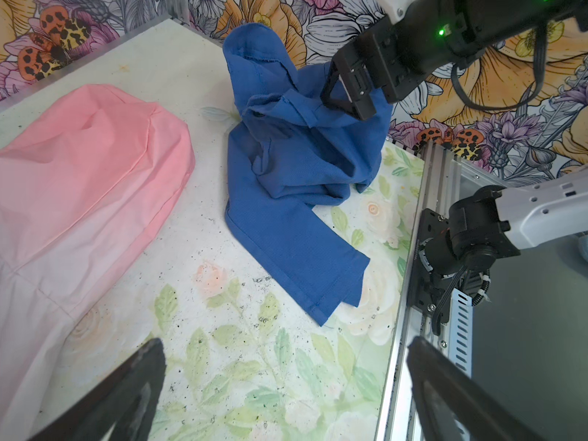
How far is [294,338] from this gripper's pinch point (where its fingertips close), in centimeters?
27.4

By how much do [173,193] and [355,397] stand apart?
1.216ft

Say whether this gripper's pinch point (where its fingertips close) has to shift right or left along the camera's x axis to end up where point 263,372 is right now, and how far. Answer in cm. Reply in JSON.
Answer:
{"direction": "left", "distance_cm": 3.7}

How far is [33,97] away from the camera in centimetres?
40.8

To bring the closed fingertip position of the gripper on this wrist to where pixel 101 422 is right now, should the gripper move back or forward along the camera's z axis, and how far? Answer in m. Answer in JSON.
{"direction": "back", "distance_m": 0.032}

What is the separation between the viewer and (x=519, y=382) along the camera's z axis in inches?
15.71

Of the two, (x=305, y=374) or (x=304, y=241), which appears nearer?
(x=305, y=374)

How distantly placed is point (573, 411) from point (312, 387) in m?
0.422

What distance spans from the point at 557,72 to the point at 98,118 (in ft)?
2.594

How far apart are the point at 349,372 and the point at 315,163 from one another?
10.96 inches

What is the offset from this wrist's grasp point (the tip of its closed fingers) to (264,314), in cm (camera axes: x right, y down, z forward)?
(-3.9, 7.5, 25.8)

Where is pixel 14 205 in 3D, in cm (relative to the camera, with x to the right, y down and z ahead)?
(-32.7, -1.6, 28.1)

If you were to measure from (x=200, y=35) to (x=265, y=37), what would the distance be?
281 millimetres

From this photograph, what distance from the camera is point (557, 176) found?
0.575 metres

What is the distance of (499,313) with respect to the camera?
0.446m

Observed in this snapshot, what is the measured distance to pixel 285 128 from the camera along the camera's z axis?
15.46 inches

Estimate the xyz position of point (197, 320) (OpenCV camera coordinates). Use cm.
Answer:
(-12.8, 12.3, 32.8)

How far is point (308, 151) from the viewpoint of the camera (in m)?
0.376

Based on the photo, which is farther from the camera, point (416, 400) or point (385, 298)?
point (385, 298)

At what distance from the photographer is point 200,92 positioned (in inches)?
19.99

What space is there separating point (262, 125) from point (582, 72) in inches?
22.32

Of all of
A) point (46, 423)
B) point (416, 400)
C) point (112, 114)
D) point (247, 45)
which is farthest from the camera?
point (247, 45)

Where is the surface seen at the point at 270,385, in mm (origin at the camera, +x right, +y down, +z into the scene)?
(-30, 194, 317)

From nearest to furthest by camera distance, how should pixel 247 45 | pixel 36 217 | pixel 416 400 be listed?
pixel 416 400
pixel 36 217
pixel 247 45

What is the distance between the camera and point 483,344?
1.351 feet

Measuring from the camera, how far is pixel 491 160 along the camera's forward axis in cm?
60.6
